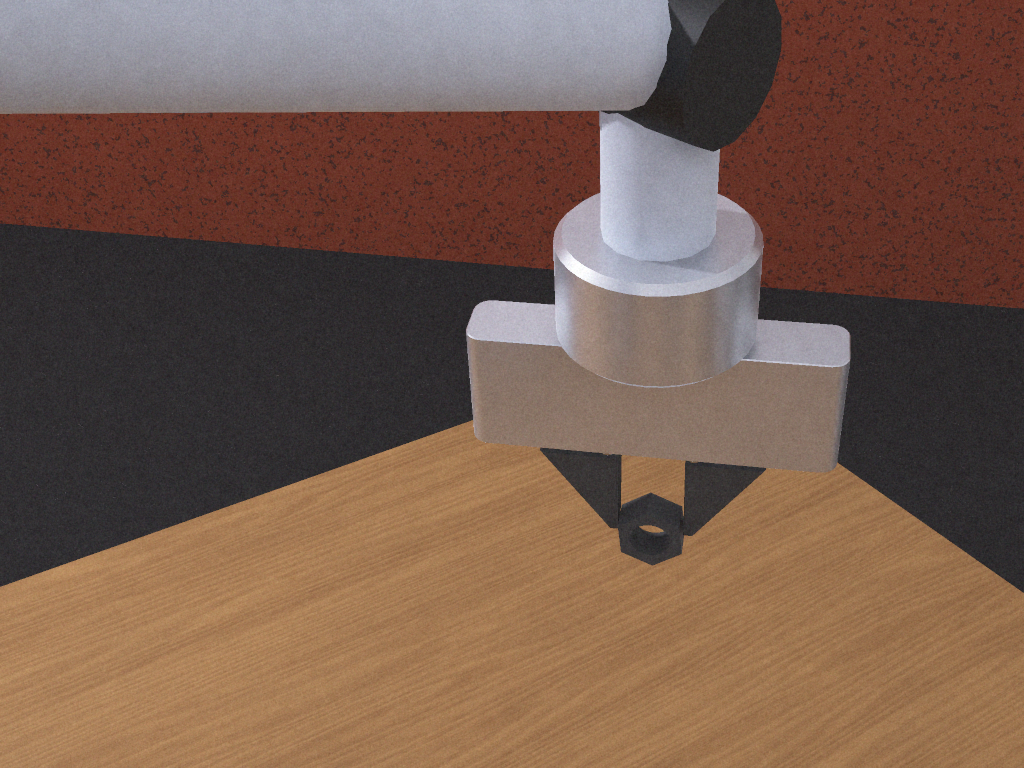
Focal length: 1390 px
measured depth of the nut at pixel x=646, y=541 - 59 cm
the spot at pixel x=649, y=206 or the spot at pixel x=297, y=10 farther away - The spot at pixel x=649, y=206
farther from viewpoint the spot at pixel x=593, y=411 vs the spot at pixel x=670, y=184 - The spot at pixel x=593, y=411
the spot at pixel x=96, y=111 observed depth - 30 cm
